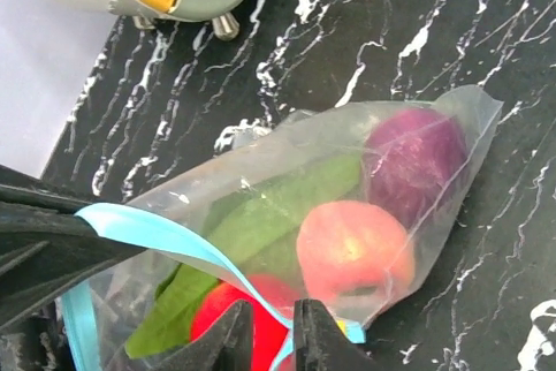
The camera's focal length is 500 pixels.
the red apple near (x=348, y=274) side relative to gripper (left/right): Right
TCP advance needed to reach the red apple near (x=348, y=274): 7.9cm
